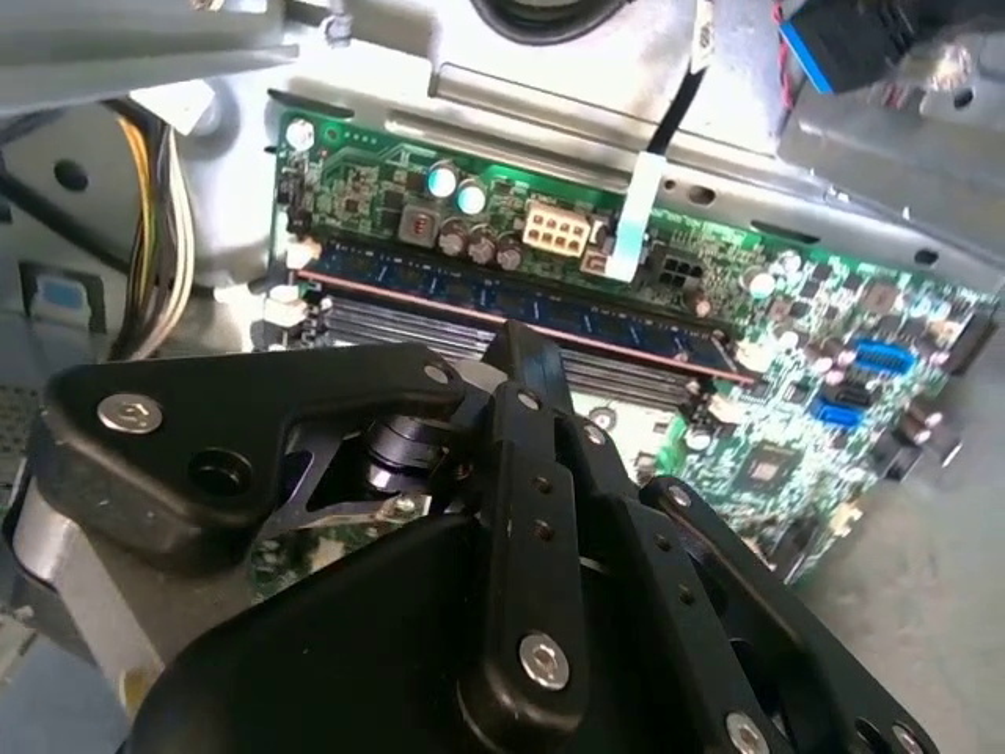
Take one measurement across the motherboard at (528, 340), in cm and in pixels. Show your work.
Actual span ~ 23.8 cm
Edges: (290, 279), (957, 450)
Span in the image = sqrt((957 - 290)**2 + (450 - 279)**2) = 689 px
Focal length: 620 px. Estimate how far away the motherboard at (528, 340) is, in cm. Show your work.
Distance from the camera = focal length * actual span / span in the image = 620 * 23.8 / 689 = 21.4 cm
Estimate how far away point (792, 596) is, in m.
0.099
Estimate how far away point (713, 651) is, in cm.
7.3
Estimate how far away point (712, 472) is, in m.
0.245
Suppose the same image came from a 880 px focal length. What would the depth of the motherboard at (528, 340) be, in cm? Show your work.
Distance from the camera = focal length * actual span / span in the image = 880 * 23.8 / 689 = 30.4 cm
